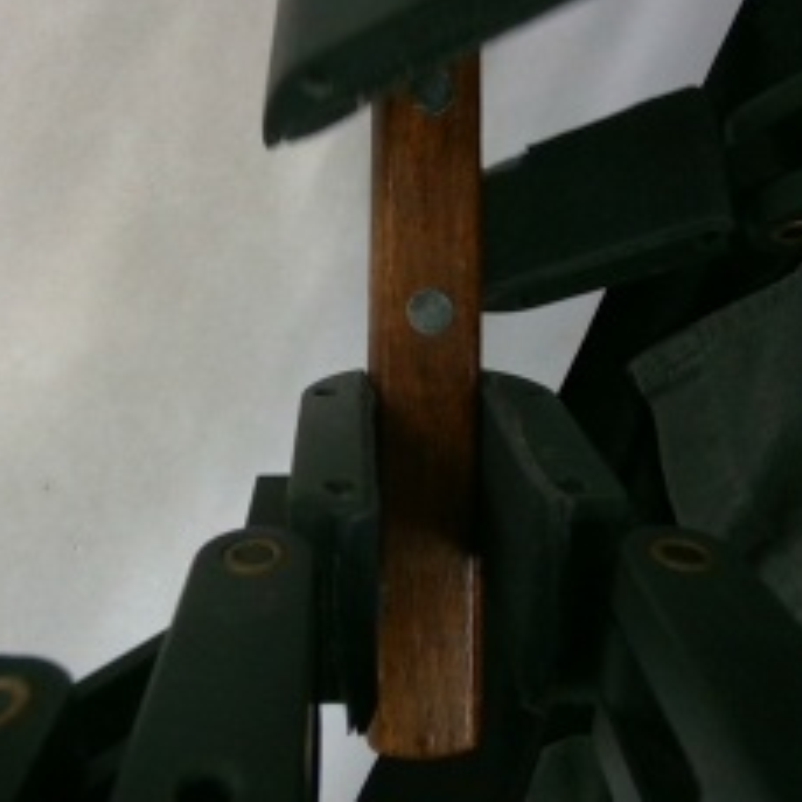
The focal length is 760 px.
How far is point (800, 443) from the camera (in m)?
0.237
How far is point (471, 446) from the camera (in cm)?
8.8
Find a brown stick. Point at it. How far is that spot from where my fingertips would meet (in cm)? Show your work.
Where the fingertips would meet: at (429, 426), depth ≈ 11.2 cm
Brown stick: at (425, 145), depth ≈ 8.6 cm
Forward = object depth - fingertip depth = 8.6 - 11.2 = -2.6 cm
Right of the fingertips ≈ -0.3 cm
Down from the fingertips ≈ -3.3 cm
Total distance = √(forward² + right² + down²) = √((-2.6)² + (-0.3)² + (-3.3)²) = 4.2 cm
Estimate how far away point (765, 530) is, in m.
0.234
